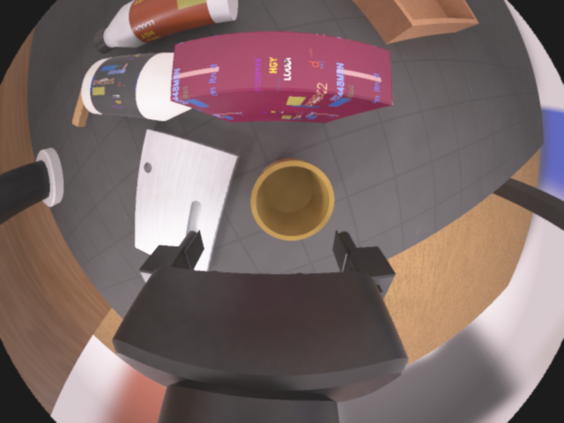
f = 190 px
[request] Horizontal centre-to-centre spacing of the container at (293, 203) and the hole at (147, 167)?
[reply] roughly 5 inches
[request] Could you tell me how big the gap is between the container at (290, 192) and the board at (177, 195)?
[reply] roughly 1 inch
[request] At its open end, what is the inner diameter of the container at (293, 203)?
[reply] roughly 2 inches
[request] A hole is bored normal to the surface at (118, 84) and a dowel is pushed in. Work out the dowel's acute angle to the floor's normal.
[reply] roughly 8 deg
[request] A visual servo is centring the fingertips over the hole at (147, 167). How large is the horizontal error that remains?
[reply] roughly 5 inches
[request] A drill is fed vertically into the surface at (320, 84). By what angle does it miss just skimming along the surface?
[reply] roughly 90 deg
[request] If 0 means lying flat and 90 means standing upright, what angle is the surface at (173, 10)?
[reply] roughly 47 deg
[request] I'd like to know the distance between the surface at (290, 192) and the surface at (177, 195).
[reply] roughly 4 inches
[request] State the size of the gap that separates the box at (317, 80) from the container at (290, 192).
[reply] roughly 1 inch
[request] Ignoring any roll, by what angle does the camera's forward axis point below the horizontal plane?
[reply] roughly 69 deg
